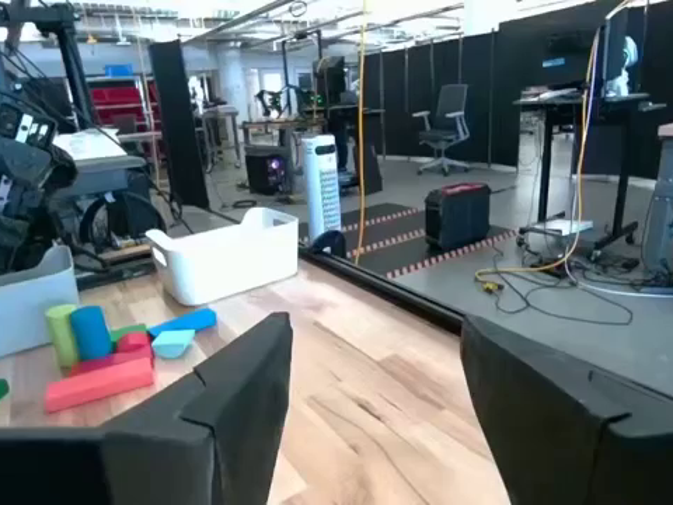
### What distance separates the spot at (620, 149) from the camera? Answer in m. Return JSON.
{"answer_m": 3.233}

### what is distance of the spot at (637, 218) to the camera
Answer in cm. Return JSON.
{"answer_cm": 347.0}

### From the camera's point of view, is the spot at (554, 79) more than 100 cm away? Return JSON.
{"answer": true}

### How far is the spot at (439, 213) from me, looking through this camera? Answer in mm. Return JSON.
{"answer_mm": 3405}

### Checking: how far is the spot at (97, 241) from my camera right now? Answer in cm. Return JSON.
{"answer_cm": 110.6}

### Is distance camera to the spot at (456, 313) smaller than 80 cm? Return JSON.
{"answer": true}

